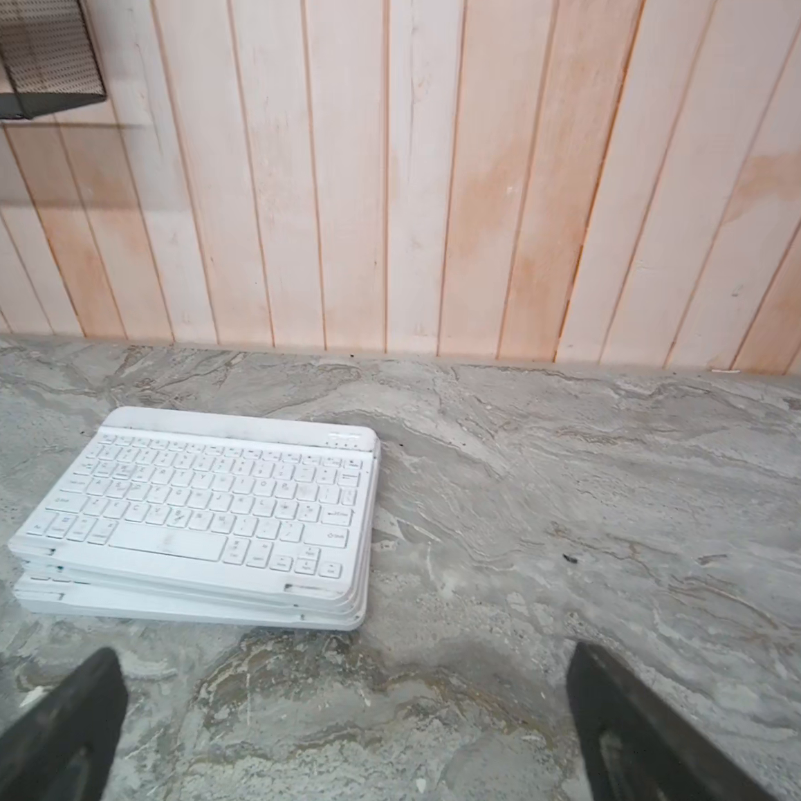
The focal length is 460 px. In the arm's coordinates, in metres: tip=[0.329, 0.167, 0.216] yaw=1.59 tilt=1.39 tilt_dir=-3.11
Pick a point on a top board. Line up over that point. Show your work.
Top board: pixel (196, 517)
Where the gripper would land: below the image
Error right in the image ≈ -0.138 m
Error up in the image ≈ 0.197 m
Image right, in the arm's axes = (cos(yaw), sin(yaw)) = (cos(1.59), sin(1.59)) = (-0.019, 1.000)
Image up, in the arm's axes = (-sin(yaw), cos(yaw)) = (-1.000, -0.019)
Move = error right · image right + error up · image up = -0.138 · (-0.019, 1.000) + 0.197 · (-1.000, -0.019) = (-0.194, -0.142) m
New position = tip + move = (0.329, 0.167) + (-0.194, -0.142) = (0.135, 0.025) m
Distance to move = √((-0.194)² + (-0.142)²) = 0.240 m
Lined up before the move (within 0.02 m)? 0.240 ≥ 0.02, so no
